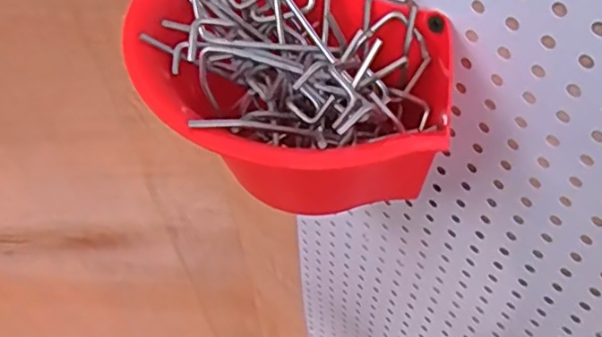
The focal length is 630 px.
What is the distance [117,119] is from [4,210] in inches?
8.91

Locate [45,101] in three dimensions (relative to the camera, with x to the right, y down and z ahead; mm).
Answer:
(-221, -59, 546)

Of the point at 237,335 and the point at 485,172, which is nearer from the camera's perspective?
the point at 485,172

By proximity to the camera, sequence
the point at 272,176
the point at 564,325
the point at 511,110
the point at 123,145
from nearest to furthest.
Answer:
1. the point at 272,176
2. the point at 511,110
3. the point at 564,325
4. the point at 123,145

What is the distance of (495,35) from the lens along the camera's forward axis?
0.254 metres

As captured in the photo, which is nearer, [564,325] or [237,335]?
[564,325]

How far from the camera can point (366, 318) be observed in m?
0.562

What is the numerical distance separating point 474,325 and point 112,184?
0.387 meters

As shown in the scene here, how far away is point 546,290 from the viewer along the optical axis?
341mm

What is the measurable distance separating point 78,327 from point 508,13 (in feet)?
2.877

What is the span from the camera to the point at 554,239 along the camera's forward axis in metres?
0.309

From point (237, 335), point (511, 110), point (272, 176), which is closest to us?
point (272, 176)

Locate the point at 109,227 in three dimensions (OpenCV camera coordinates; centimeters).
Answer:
(-21.3, 6.5, 70.7)

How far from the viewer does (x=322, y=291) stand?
1.979 feet

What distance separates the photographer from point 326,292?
0.598m

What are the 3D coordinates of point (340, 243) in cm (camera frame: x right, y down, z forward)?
(3.2, 6.0, 50.5)

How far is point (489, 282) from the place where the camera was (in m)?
0.378

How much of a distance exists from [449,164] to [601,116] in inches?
3.94

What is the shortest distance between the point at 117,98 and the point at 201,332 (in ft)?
1.664

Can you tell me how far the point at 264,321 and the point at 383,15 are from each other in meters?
0.658

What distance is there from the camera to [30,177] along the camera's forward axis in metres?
0.641

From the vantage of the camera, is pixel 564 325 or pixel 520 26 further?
pixel 564 325

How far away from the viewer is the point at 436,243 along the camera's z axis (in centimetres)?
39.4
